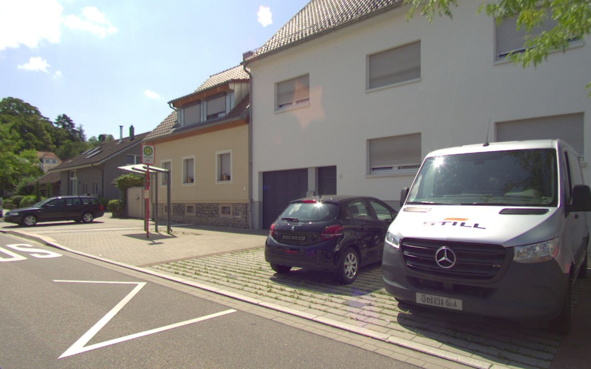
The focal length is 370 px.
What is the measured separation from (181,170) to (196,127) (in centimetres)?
268

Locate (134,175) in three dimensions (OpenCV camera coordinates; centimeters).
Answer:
(-1128, -63, 2571)

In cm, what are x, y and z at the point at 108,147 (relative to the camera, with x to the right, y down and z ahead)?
(-1797, -343, 3534)

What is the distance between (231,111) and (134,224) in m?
6.32

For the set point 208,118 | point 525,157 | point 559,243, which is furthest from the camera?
point 208,118

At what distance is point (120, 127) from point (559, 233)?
44.5 m

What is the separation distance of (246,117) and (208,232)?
21.3 ft

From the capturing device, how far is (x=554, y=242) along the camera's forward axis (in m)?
3.68

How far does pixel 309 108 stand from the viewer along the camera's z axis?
14.5 meters

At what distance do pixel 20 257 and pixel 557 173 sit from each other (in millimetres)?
9903

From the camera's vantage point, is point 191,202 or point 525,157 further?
point 191,202

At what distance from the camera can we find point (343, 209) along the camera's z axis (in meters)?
6.11

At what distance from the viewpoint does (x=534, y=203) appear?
3.84m

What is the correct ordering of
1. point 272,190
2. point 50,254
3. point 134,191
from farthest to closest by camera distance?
point 134,191
point 272,190
point 50,254

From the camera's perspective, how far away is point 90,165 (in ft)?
122

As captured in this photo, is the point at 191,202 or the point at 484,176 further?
the point at 191,202

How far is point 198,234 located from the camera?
1177 centimetres

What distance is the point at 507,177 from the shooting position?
562 cm

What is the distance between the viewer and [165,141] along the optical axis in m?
21.5

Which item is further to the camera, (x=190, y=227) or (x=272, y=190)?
(x=272, y=190)

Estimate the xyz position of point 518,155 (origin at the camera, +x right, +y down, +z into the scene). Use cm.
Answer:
(334, -43, 562)

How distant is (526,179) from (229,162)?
561 inches

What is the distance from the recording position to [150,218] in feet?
60.7
